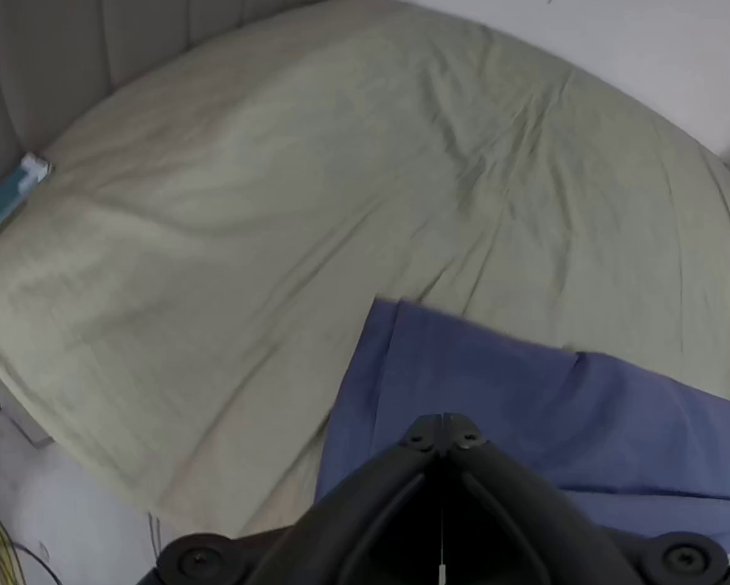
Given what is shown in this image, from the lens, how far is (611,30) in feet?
2.08

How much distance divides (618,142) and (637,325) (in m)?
0.43

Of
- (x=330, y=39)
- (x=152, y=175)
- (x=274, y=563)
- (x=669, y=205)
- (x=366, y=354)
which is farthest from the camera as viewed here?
(x=330, y=39)

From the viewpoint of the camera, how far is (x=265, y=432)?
190 mm

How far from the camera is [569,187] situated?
0.37 meters

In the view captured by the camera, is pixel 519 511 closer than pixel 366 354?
Yes

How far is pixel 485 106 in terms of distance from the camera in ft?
1.47

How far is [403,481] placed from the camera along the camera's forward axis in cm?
7.6

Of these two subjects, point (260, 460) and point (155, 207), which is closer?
point (260, 460)

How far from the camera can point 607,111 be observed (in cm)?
57.9

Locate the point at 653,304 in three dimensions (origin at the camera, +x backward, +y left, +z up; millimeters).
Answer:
(-288, -301, -17)

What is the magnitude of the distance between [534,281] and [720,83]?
3.727 feet

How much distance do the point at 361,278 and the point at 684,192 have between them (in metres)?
0.65

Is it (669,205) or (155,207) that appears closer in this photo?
(155,207)

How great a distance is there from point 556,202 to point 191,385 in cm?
38.6

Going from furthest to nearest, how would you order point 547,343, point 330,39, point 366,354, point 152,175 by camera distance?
point 330,39 > point 152,175 > point 547,343 > point 366,354

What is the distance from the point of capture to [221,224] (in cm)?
26.7

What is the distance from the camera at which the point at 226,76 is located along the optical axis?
403 mm

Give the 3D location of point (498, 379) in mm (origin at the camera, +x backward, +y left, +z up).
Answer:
(-216, -86, -58)

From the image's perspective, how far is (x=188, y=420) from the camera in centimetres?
18.7

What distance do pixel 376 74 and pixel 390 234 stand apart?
1.030ft

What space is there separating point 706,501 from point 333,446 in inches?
12.05

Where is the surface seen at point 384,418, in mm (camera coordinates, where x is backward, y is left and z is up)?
(-195, -9, -72)
